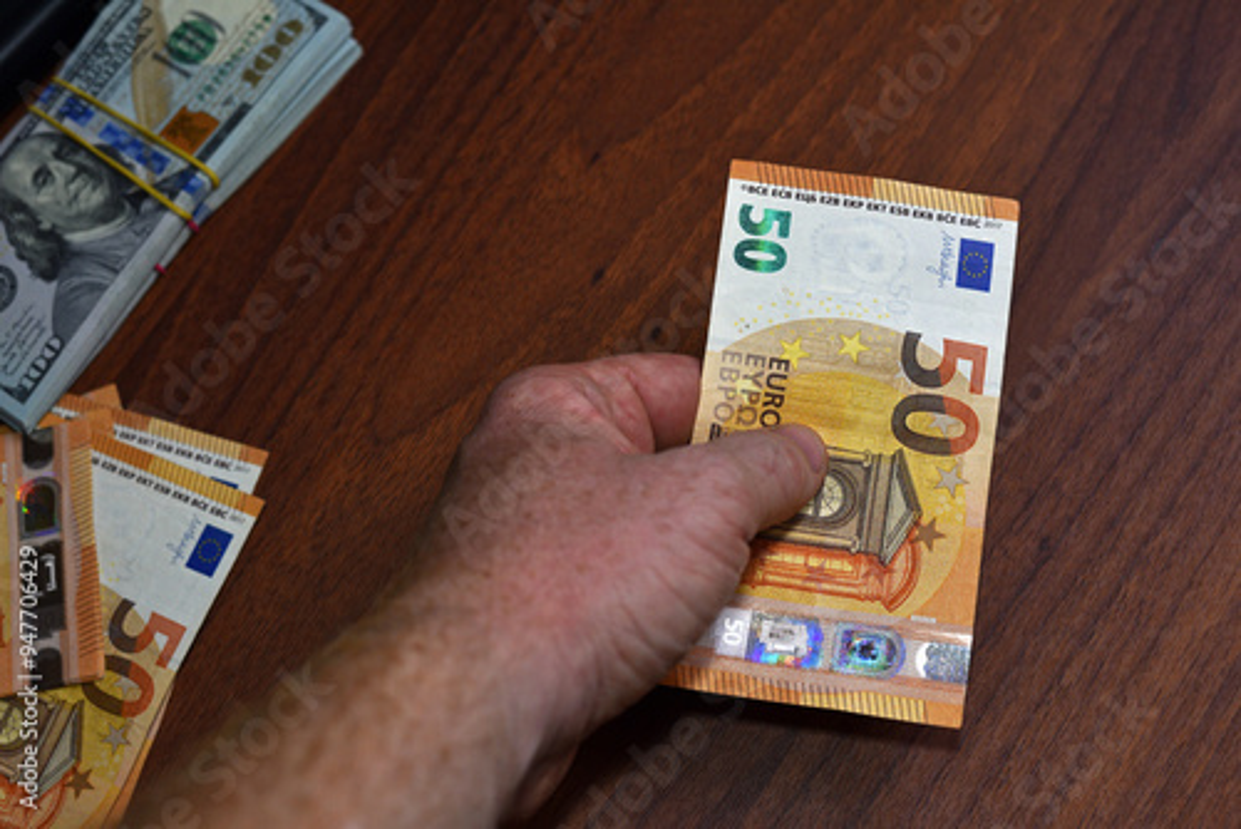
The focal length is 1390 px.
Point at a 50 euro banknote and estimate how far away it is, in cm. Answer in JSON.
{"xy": [884, 420], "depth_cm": 35.6}
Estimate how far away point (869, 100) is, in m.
0.390
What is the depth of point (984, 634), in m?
0.360
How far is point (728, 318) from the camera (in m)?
0.361
